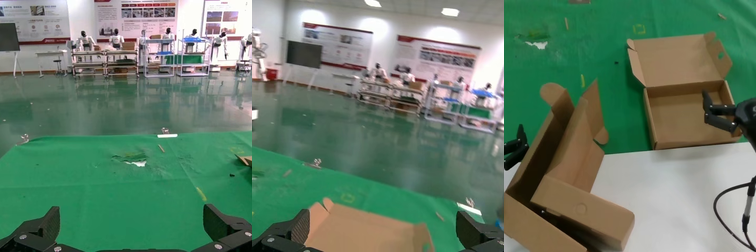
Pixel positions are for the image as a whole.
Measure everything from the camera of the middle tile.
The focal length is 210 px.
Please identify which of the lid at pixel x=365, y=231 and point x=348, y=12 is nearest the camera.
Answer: the lid at pixel x=365, y=231
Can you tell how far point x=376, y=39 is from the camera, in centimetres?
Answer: 615.4 cm
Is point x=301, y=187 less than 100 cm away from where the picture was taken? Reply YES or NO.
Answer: YES
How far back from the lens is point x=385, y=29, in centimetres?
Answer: 610.1 cm
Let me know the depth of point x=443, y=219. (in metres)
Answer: 0.623 m
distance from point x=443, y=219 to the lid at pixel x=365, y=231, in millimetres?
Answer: 261 mm
